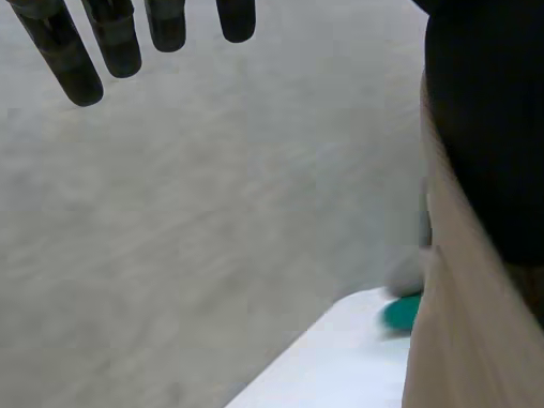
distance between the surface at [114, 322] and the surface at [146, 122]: 35.2 cm
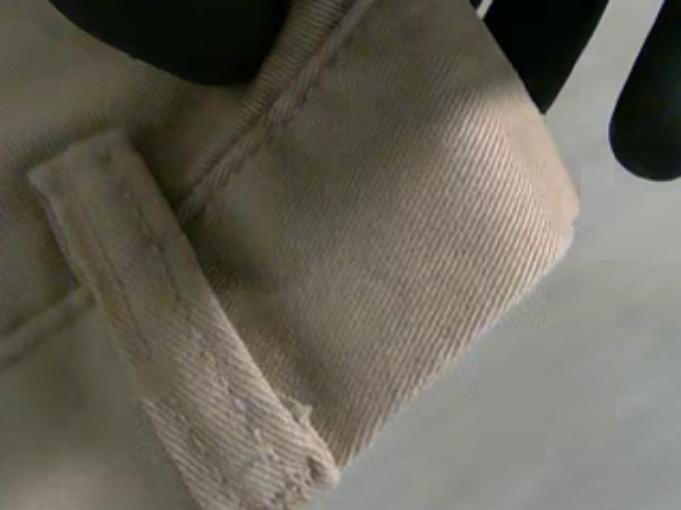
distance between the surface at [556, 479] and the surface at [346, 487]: 12.6 cm
